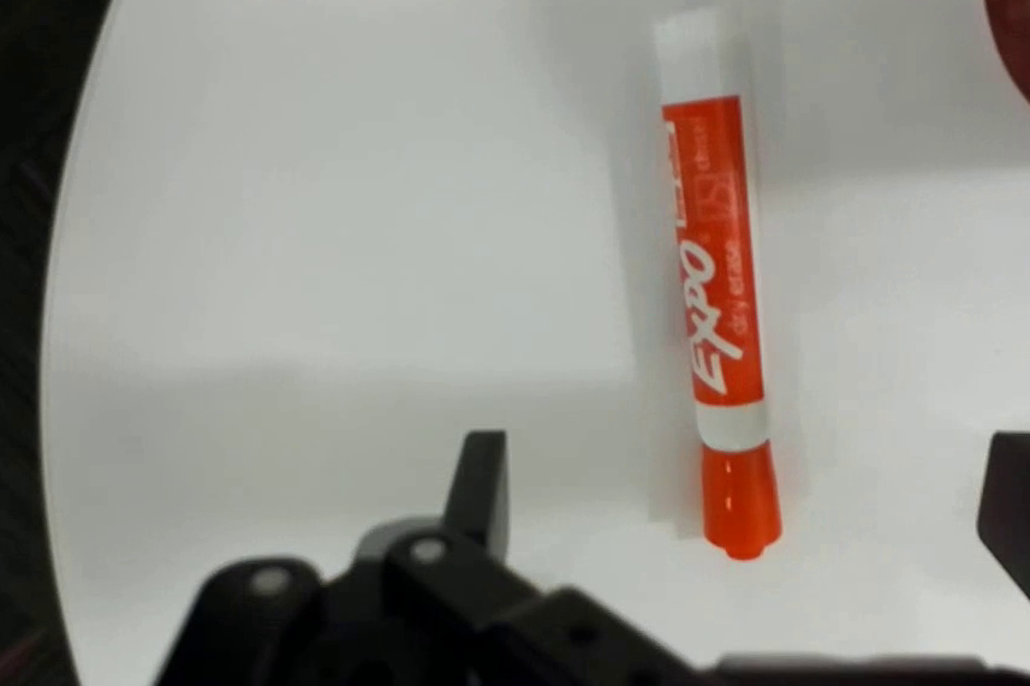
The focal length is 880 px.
Would shoving the red cap near 742,500 rightward bring it closer to the middle of the picture?
No.
Sliding the camera sideways to get the red cap near 742,500 out of the shot quickest, which way should it move, left or right?
Left.
